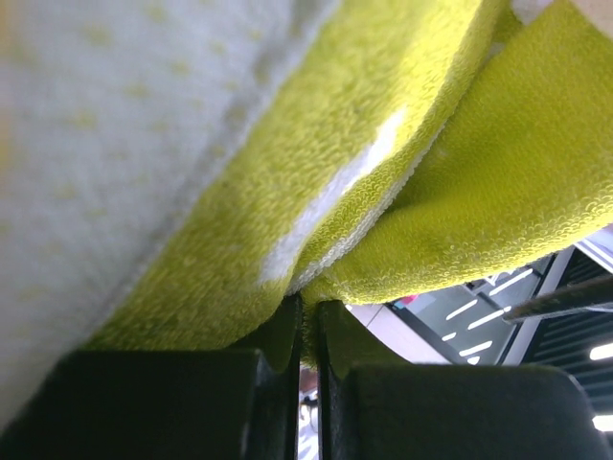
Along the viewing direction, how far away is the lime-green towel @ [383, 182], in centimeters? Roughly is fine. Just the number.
9
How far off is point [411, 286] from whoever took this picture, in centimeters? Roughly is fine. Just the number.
10
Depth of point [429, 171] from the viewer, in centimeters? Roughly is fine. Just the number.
10
